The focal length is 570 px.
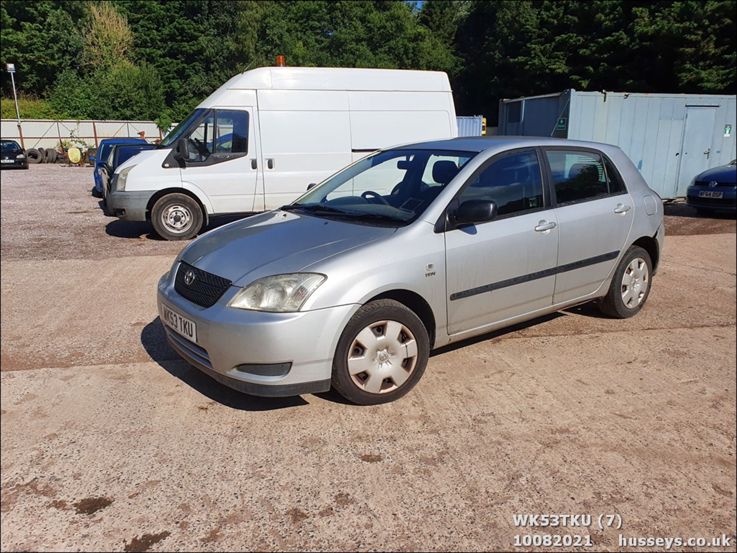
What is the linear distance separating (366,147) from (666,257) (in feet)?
15.6

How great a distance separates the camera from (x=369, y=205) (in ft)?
13.7

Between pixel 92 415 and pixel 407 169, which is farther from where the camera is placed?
pixel 407 169

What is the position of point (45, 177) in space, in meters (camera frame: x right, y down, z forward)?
(-7.54, -2.32, 13.27)

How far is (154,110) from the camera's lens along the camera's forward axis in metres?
42.4

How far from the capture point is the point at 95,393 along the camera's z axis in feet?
12.3

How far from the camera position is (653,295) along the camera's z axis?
594 cm

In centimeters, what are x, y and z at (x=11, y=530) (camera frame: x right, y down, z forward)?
(-148, 105, 235)

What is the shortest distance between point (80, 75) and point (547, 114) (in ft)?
32.0

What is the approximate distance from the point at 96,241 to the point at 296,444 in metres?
7.53

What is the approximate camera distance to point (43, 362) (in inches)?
132

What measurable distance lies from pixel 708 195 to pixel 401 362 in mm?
2978

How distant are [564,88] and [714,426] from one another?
37.5m

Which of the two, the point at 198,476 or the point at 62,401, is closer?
the point at 198,476

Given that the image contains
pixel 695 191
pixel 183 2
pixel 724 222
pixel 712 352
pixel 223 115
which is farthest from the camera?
pixel 183 2

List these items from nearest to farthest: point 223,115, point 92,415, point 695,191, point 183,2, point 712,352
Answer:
point 92,415 → point 712,352 → point 695,191 → point 223,115 → point 183,2

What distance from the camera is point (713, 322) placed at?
5012 millimetres

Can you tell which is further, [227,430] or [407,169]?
[407,169]

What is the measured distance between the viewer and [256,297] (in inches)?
128

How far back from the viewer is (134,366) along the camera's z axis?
13.9 ft

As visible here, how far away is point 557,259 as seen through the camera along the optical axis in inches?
170

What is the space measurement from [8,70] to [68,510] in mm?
1919

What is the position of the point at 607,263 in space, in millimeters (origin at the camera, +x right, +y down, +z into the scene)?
(2000, -109, 4750)
